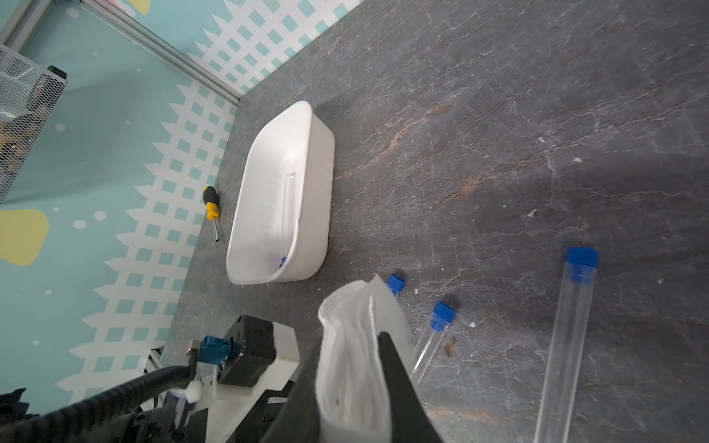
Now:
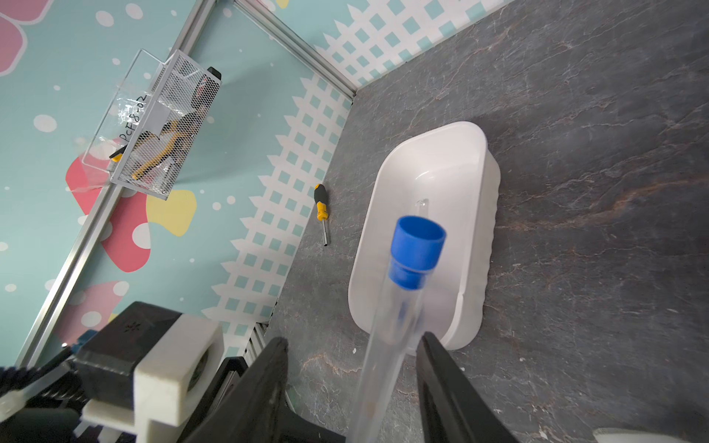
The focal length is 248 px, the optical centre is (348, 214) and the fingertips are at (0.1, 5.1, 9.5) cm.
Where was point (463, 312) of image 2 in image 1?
[299, 234]
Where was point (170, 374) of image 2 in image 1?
out of view
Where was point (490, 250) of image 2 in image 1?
[329, 196]
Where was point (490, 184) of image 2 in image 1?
[321, 144]
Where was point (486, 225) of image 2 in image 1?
[321, 175]
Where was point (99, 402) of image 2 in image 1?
out of view
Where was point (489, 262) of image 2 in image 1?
[330, 204]
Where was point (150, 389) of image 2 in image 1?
out of view
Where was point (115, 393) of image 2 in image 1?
out of view
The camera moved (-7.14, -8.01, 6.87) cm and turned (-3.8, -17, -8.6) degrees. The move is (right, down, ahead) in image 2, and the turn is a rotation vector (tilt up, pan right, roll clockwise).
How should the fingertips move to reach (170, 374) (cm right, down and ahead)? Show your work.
In image 1: out of view, so can't triangulate
Depth by eye ≈ 10.0 cm
Right of the camera ≈ -7.2 cm
Down from the camera ≈ 6.0 cm
From the fingertips = (right, down, depth) - fingertips = (-7.2, 6.0, 10.0) - (0.1, 5.1, 9.5) = (-7.3, 0.9, 0.5) cm
If I closed now, would that point be between the fingertips? no
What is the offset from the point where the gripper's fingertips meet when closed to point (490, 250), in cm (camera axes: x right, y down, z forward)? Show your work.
In image 1: (329, 196)
Lens distortion: small
With the camera's turn undone = (329, 196) rotated by (3.8, 17, 8.6) degrees = (408, 182)
Shift in x = 408 - 490 = -82 px
Pixels from centre = 408 - 348 = 60 px
Depth = (focal length × move right - pixels from centre × move ahead) / shift = (248 × (-7.14) - 60 × 6.87) / (-82) = (-1770.72 - 412.2) / (-82) = -2182.92 / (-82) = 26.6 cm
Right of the camera ≈ 15.2 cm
Down from the camera ≈ 3.6 cm
From the fingertips = (right, down, depth) - fingertips = (15.2, 3.6, 26.6) - (0.1, 5.1, 9.5) = (15.1, -1.5, 17.1) cm
If I closed now, would that point be between the fingertips? no
